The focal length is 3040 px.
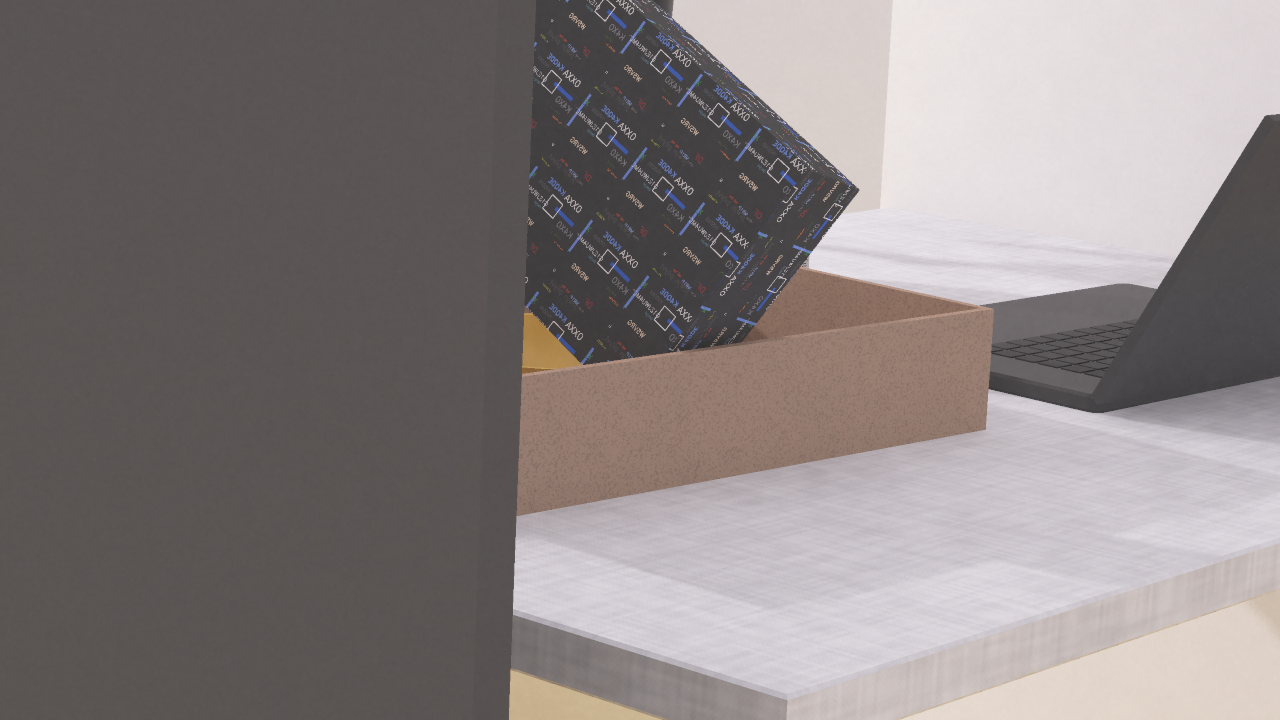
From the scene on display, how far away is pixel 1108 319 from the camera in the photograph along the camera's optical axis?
85.25 inches

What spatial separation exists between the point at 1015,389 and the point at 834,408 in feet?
0.77

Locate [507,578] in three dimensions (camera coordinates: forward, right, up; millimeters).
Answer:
(1158, -50, -83)

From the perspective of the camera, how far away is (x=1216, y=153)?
249.0 centimetres

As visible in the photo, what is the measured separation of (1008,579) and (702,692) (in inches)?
9.15

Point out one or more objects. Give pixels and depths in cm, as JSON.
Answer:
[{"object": "box", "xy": [659, 187], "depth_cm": 168.8}]

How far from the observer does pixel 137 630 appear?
1289mm

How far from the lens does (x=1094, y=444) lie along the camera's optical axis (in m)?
1.83

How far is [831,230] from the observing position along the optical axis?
257.8 centimetres

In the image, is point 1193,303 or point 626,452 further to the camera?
point 1193,303

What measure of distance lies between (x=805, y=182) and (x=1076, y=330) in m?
0.52

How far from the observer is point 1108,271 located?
7.997 ft

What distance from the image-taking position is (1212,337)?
6.378 ft

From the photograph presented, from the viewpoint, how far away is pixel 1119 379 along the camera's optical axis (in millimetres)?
1899

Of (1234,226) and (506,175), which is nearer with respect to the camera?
(506,175)

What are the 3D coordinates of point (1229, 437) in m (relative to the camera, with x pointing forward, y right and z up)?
(1.862, 0.361, -0.047)

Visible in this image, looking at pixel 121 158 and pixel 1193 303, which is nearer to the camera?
pixel 121 158

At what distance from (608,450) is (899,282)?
0.75m
